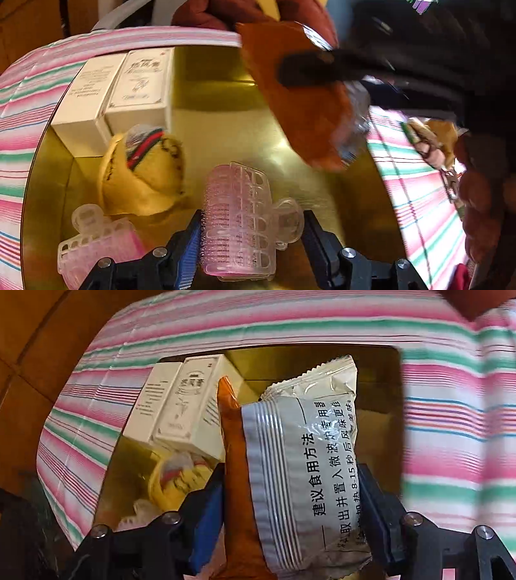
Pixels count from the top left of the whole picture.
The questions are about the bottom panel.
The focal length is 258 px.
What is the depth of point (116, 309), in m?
0.724
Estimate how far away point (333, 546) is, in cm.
9.1
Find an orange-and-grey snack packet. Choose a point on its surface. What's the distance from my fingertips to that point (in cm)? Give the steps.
Where the fingertips would meet: pixel (293, 471), depth ≈ 12.9 cm
Orange-and-grey snack packet: pixel (292, 462), depth ≈ 9.7 cm
Ahead = object depth - fingertip depth = 9.7 - 12.9 = -3.2 cm
Right of the fingertips ≈ -0.1 cm
Down from the fingertips ≈ -1.3 cm
Total distance = √(ahead² + right² + down²) = √((-3.2)² + (-0.1)² + (-1.3)²) = 3.5 cm
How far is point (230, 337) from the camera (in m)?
0.343
